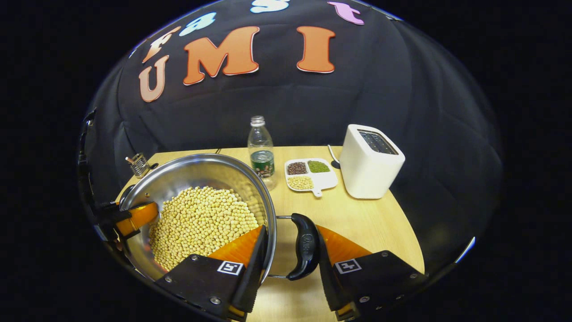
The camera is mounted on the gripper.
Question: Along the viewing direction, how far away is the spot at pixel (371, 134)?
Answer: roughly 368 millimetres

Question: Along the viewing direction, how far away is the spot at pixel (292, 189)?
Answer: roughly 404 millimetres

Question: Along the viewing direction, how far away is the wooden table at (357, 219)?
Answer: roughly 308 millimetres

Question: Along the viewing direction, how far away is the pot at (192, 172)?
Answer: roughly 221 millimetres

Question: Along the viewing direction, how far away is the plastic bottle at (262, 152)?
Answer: roughly 314 millimetres

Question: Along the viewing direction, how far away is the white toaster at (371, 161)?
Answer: roughly 271 millimetres

